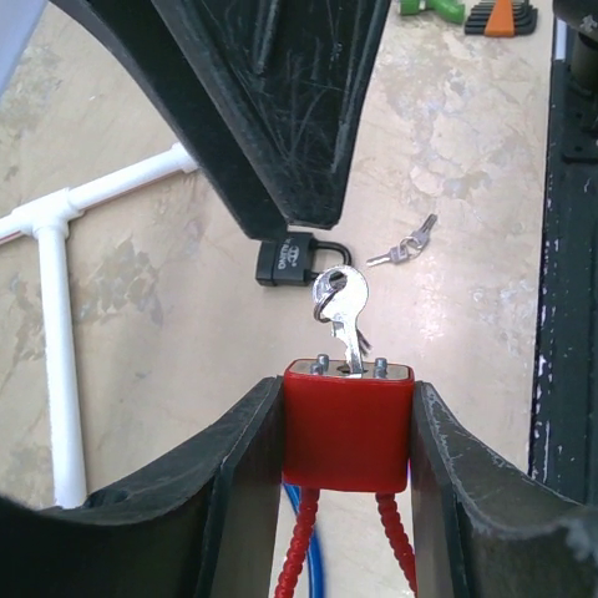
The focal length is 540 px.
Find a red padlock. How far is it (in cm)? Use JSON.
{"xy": [348, 411], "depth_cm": 13.1}
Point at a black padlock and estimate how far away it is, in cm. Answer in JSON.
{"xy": [285, 256], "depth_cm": 51.0}
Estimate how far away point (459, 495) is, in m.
0.07
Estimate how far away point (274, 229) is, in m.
0.16
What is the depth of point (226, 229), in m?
0.56
